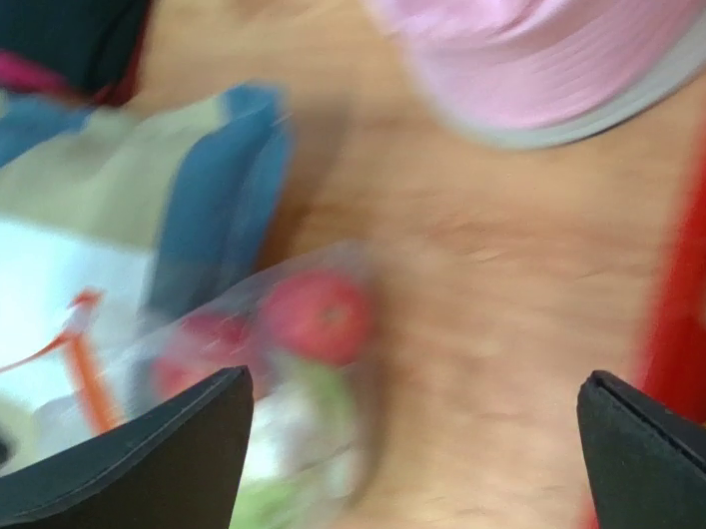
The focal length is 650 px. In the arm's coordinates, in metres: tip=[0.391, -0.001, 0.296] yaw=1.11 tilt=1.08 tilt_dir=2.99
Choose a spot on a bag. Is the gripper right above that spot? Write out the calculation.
Bag: pixel (279, 384)
Going straight down, the gripper lands at: (643, 379)
Gap right in the picture ≈ -0.218 m
Gap up in the picture ≈ -0.003 m
Picture right, in the arm's axes = (cos(yaw), sin(yaw)) = (cos(1.11), sin(1.11)) = (0.445, 0.896)
Picture up, in the arm's axes = (-sin(yaw), cos(yaw)) = (-0.896, 0.445)
Move = gap right × picture right + gap up × picture up = -0.218 × (0.445, 0.896) + (-0.003) × (-0.896, 0.445) = (-0.094, -0.197) m
Goal = tip + move = (0.391, -0.001) + (-0.094, -0.197) = (0.297, -0.198) m
Distance to move = √((-0.094)² + (-0.197)²) = 0.218 m
Lined up (within 0.02 m)? 0.218 ≥ 0.02, so no
